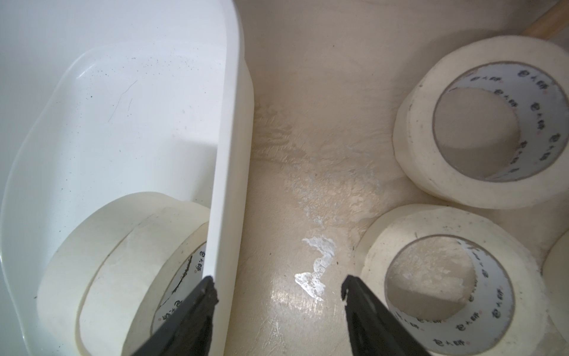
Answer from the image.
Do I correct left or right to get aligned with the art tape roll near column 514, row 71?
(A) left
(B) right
B
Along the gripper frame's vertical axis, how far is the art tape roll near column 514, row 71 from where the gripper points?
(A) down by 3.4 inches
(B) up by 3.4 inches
B
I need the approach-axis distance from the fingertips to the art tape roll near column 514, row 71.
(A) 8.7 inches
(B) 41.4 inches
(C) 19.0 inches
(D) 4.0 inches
D
